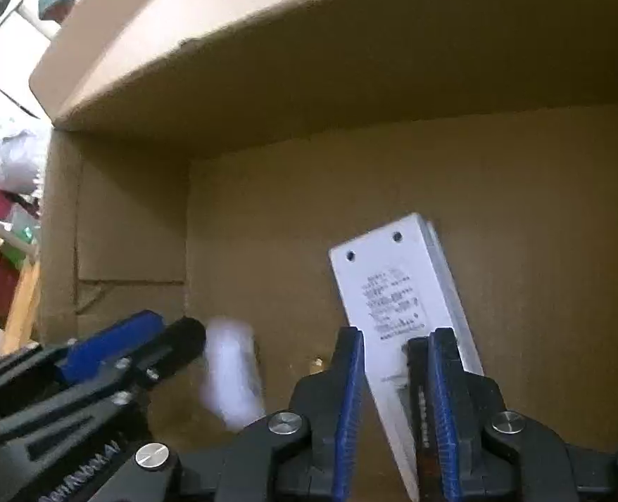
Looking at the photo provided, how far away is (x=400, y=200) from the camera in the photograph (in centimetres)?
19.3

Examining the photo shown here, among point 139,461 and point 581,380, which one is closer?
point 139,461

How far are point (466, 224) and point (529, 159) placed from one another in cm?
3.9

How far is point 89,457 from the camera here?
0.100 metres

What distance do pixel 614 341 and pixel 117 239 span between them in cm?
25.4

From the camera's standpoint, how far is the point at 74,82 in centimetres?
20.8

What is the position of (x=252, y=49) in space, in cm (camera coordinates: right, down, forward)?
(-2.0, -6.3, 12.7)

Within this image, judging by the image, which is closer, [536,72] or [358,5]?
[358,5]

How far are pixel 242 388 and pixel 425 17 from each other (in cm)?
21.4

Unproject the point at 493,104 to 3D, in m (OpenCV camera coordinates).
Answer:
(0.074, -0.061, 0.159)

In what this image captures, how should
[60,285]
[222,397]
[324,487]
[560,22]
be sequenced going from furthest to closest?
[222,397], [60,285], [560,22], [324,487]

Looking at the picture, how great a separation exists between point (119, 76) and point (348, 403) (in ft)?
0.489

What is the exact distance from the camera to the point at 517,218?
0.529ft

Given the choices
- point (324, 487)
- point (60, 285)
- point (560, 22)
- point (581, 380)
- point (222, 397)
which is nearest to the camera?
point (324, 487)

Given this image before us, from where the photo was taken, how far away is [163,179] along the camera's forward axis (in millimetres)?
263

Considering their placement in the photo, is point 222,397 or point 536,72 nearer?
point 536,72

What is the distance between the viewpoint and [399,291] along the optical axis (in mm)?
170

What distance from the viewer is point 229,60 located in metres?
0.135

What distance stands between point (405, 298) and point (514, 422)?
98mm

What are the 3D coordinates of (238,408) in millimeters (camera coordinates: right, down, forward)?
(-44, 92, 244)

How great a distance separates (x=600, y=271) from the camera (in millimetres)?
141

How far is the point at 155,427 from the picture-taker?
247mm
